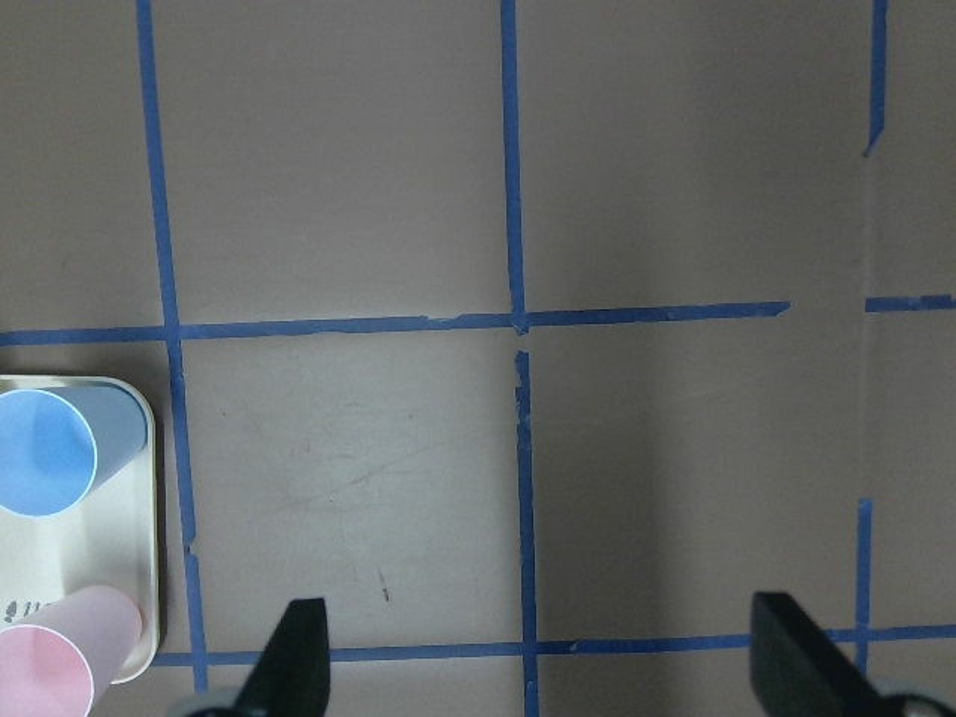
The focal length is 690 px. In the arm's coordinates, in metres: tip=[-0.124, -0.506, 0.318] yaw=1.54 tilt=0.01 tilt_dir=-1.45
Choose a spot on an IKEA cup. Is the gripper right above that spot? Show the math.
IKEA cup: pixel (67, 439)
Where the gripper would land: (503, 393)
Gap right in the image ~ -0.297 m
Gap up in the image ~ -0.027 m
Image right, in the arm's axes = (cos(yaw), sin(yaw)) = (cos(1.54), sin(1.54)) = (0.031, 1.000)
Image up, in the arm's axes = (-sin(yaw), cos(yaw)) = (-1.000, 0.031)
Move = gap right * image right + gap up * image up = -0.297 * (0.031, 1.000) + (-0.027) * (-1.000, 0.031) = (0.018, -0.298) m
New position = tip + move = (-0.124, -0.506) + (0.018, -0.298) = (-0.106, -0.804) m
Distance to move = sqrt(0.018**2 + (-0.298)**2) = 0.299 m
Lined up (within 0.02 m)? 0.299 >= 0.02, so no
